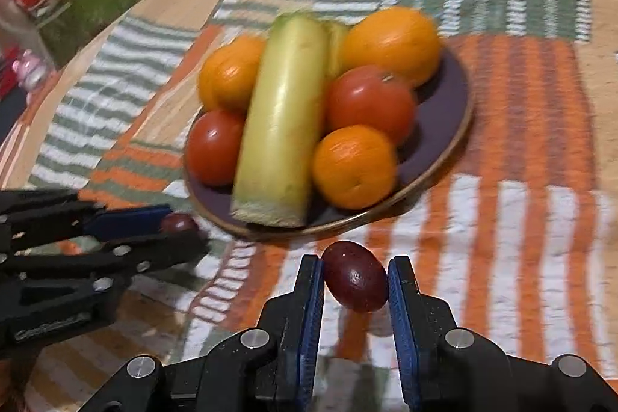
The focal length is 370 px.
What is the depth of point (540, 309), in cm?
13.8
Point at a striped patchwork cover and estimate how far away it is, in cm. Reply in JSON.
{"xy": [604, 218], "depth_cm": 14.0}
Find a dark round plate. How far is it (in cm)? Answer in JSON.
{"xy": [444, 115], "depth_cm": 20.2}
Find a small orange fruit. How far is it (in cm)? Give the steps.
Location: (354, 163)
Opposite edges: (354, 125), (354, 210)
Size in the image = 210 − 125 = 85 px
True size ≈ 3.8 cm
Depth = focal length × true size ÷ size in the image = 370 × 3.8 ÷ 85 = 16.5 cm
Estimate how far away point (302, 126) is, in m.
0.167
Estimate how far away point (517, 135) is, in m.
0.192
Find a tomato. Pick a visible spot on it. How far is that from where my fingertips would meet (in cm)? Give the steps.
Where the fingertips would meet: pixel (354, 281), depth ≈ 12.9 cm
Tomato: pixel (370, 95), depth ≈ 17.7 cm
Ahead = object depth − fingertip depth = 17.7 − 12.9 = 4.8 cm
Right of the fingertips ≈ 0.8 cm
Down from the fingertips ≈ -7.7 cm
Distance = √(ahead² + right² + down²) = √(4.8² + 0.8² + (-7.7)²) = 9.1 cm
